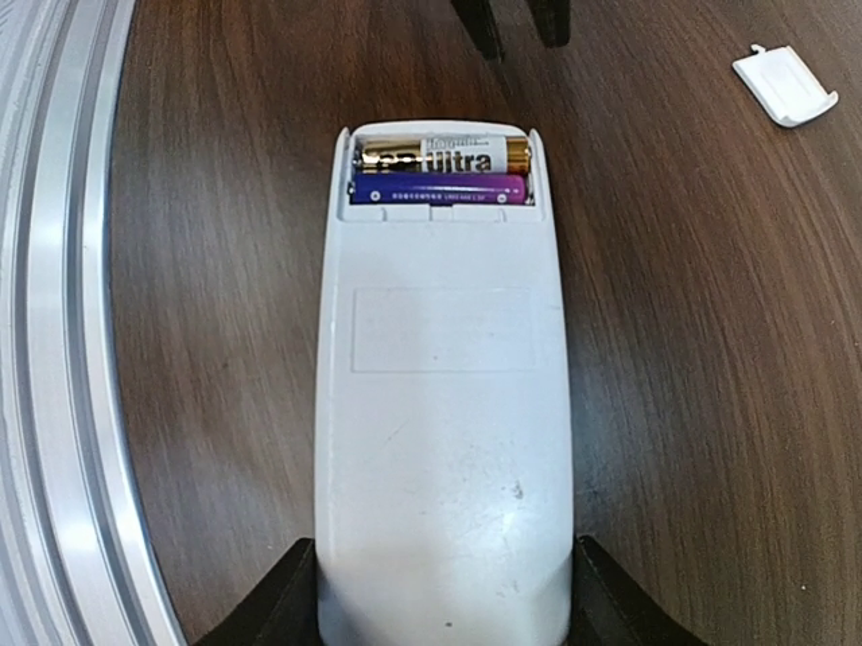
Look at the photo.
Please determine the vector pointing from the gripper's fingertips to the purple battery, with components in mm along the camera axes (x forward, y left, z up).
10, 2, 85
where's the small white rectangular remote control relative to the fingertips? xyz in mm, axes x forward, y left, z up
-10, 0, 17
